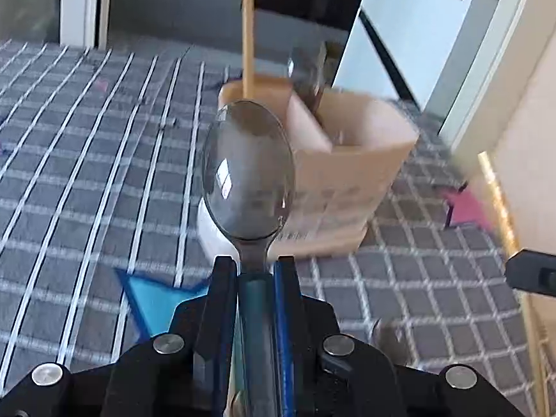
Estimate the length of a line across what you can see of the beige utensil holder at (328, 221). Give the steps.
Physical size ≈ 15.0 cm
Edges: (333, 90), (345, 253)
Apparent size = sqrt((345 - 333)^2 + (253 - 90)^2) = 163 px
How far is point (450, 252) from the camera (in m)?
0.391
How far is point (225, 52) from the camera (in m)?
2.053
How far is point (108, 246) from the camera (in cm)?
31.2
